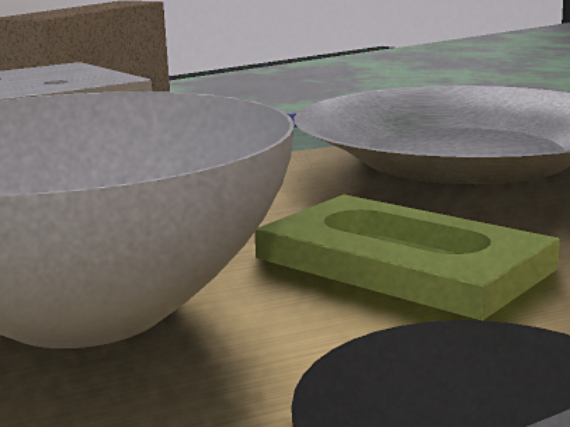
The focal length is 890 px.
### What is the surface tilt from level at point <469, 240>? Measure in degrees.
About 90 degrees

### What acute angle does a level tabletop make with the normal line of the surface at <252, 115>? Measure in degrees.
About 7 degrees

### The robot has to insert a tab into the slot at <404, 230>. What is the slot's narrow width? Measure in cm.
About 2.7 cm

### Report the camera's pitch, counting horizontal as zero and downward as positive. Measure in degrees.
About 18 degrees

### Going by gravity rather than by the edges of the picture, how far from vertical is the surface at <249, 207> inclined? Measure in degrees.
About 21 degrees

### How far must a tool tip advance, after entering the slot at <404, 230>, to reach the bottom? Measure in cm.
About 1.0 cm

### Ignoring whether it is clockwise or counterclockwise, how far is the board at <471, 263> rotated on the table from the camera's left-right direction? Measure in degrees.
About 41 degrees

